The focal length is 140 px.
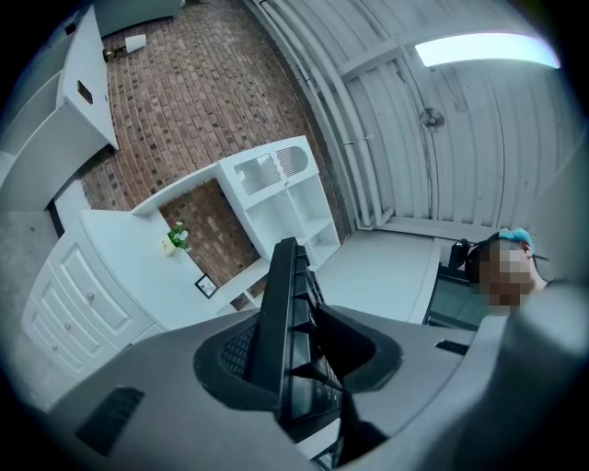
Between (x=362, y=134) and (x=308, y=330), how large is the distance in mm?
1593

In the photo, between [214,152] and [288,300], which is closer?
[288,300]

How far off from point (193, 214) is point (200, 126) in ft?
2.198

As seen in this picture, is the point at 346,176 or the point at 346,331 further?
the point at 346,176

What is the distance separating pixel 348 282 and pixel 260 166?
49.32 inches

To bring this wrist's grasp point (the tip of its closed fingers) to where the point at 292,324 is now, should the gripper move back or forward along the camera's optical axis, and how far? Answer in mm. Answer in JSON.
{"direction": "back", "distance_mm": 38}

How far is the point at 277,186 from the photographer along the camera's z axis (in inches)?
33.25

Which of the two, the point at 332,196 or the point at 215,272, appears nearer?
the point at 215,272

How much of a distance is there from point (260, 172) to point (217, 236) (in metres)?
0.574

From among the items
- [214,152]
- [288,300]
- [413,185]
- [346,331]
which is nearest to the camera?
[346,331]

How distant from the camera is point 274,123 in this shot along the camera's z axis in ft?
3.480

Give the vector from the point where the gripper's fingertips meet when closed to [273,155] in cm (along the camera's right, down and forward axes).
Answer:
(-13.7, -57.0, 68.8)

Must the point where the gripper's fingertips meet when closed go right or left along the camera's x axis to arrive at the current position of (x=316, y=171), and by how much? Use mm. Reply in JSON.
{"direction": "right", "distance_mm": 161}

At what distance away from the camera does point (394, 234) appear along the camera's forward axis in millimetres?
1559

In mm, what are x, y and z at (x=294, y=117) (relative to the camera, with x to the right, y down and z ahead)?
(8, -1235, 1160)

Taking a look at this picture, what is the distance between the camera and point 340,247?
1.766 meters

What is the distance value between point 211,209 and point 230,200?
20.5 cm

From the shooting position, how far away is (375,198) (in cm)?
133.0

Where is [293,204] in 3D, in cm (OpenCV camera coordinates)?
(-0.8, -23.0, 95.4)

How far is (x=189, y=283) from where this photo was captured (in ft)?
2.477

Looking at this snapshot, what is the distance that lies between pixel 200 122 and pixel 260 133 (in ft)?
1.636

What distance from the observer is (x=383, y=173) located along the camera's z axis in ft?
4.691

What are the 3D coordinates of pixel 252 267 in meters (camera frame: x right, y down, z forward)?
(-0.303, 0.219, 0.977)

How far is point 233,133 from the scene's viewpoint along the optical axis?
2.926 feet

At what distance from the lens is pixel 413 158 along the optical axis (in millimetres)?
1082

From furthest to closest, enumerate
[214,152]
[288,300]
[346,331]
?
[214,152] → [288,300] → [346,331]

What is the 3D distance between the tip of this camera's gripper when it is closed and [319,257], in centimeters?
113.2
